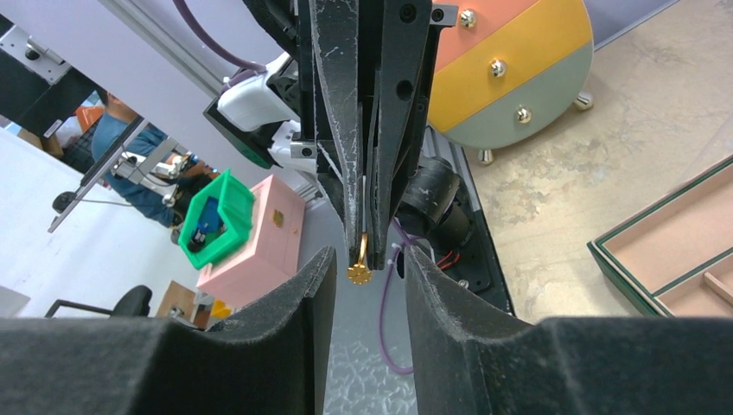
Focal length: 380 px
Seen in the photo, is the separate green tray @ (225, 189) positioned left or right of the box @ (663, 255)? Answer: left
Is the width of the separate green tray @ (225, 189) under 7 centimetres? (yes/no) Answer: no
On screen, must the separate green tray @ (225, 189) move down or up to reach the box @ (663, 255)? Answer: down
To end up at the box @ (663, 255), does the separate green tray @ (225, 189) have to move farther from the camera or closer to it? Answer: closer
